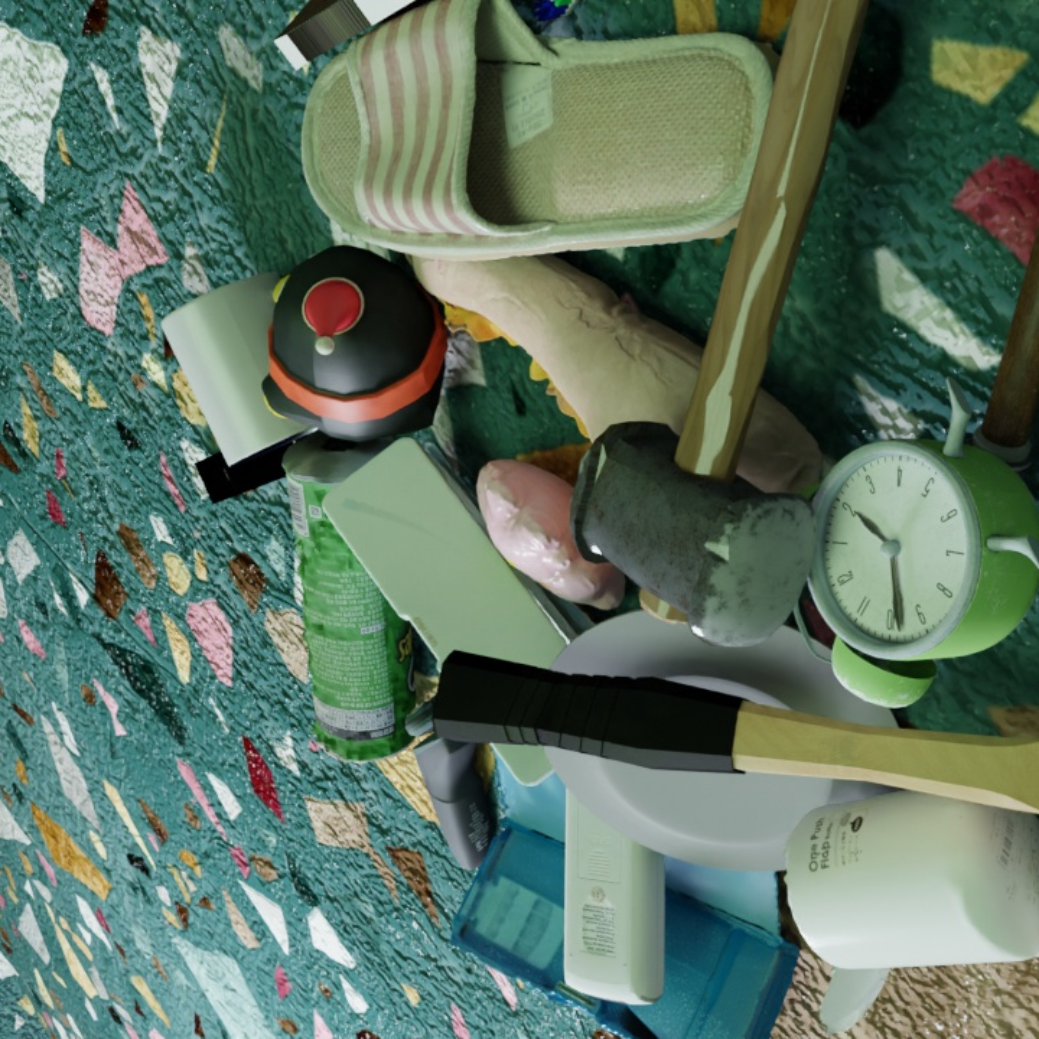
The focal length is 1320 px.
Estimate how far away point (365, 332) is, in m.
0.66
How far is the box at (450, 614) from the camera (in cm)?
74.8
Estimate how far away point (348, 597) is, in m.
0.81
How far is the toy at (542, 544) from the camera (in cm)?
68.5
